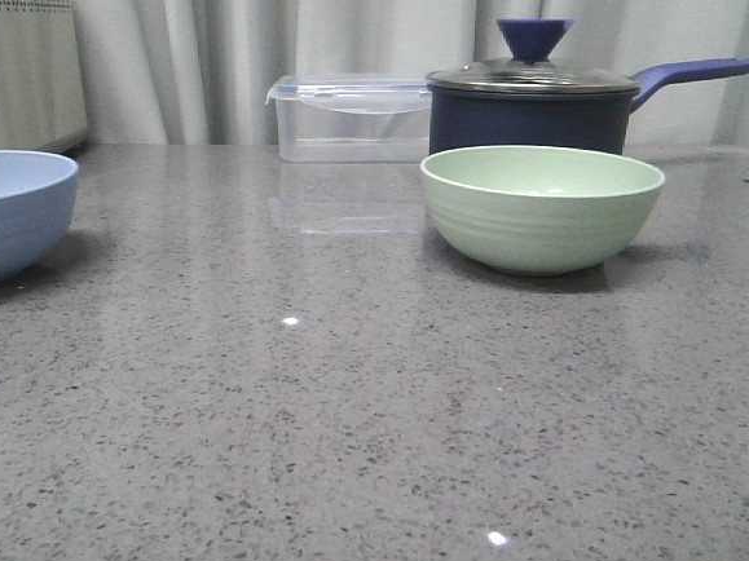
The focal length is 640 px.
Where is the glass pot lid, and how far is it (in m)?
(531, 40), 0.504 m
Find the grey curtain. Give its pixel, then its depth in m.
(142, 58), 0.721 m
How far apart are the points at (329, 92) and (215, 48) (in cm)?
26.5
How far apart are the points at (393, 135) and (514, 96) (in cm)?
32.3
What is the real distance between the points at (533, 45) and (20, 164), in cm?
39.2
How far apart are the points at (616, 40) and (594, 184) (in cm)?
47.2
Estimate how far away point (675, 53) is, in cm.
74.5
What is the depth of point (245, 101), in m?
0.755
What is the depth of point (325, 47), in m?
0.724
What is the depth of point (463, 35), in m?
0.710
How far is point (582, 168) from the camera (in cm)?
41.5
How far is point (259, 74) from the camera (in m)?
0.750
